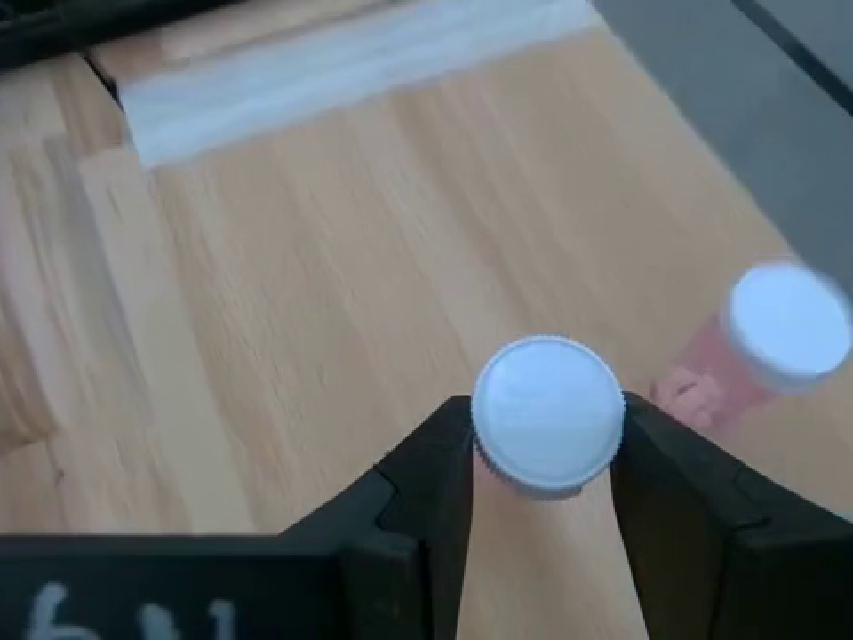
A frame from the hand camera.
the white-capped bottle @ (548, 413) est. width: 1.0 in.
further back: the white-capped bottle @ (548, 413) or the pink bottle @ (782, 333): The pink bottle.
the white-capped bottle @ (548, 413) / the pink bottle @ (782, 333) distance: 2.4 in.
